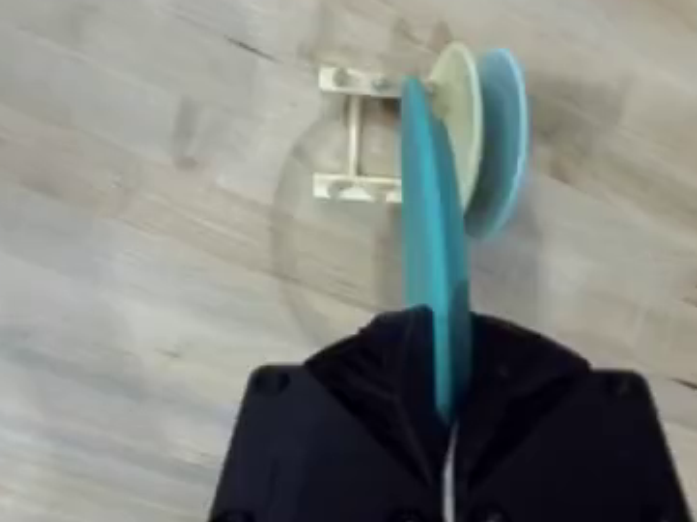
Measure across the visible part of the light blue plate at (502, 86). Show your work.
Actual span ≈ 10.1 cm
Opposite edges: (493, 234), (507, 51)
Span in the image = √((507 - 493)² + (234 - 51)²) = 184 px
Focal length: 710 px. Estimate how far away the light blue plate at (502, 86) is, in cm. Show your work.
Distance = focal length · actual span / span in the image = 710 · 10.1 / 184 = 39.0 cm
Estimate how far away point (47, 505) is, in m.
0.490
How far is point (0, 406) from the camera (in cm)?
47.2
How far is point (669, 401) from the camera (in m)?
0.544
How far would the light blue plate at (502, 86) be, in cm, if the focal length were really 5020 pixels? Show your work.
Distance = focal length · actual span / span in the image = 5020 · 10.1 / 184 = 275.6 cm
